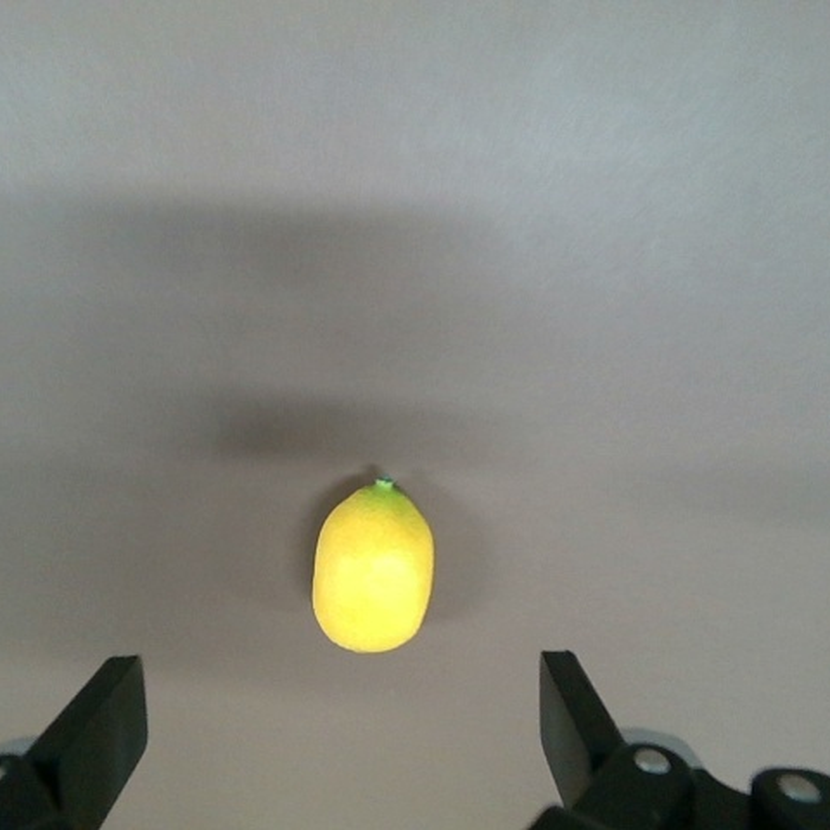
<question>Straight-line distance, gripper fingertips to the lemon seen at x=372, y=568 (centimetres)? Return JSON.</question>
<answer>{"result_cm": 15.0}</answer>
